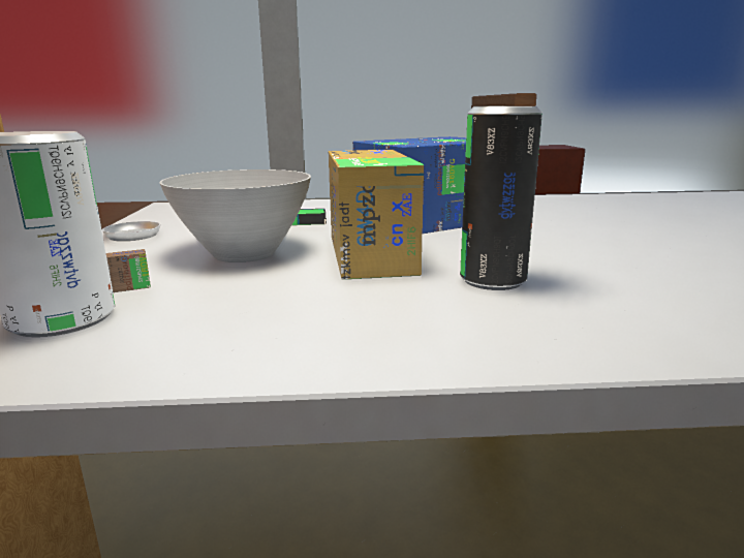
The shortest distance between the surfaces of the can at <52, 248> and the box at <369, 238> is 168 millimetres.
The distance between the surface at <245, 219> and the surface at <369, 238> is 108 millimetres.
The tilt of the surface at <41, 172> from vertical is 0 degrees.
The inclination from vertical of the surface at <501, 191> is 0 degrees.
